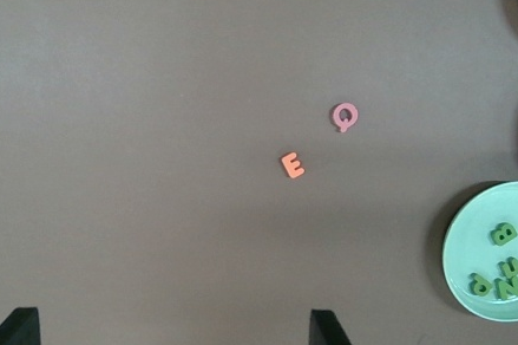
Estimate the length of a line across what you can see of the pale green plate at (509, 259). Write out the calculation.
Real span ≈ 19.6 cm
Opposite edges: (509, 182), (509, 320)
Span in the image = 320 - 182 = 138 px
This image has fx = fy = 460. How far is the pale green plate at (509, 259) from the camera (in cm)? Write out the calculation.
Depth = focal length · real span / span in the image = 460 · 19.6 / 138 = 65.3 cm
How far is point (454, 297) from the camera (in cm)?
65.6
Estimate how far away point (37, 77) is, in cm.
59.7
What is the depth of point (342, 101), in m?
0.614
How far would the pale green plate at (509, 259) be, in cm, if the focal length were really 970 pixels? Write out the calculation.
Depth = focal length · real span / span in the image = 970 · 19.6 / 138 = 137.8 cm
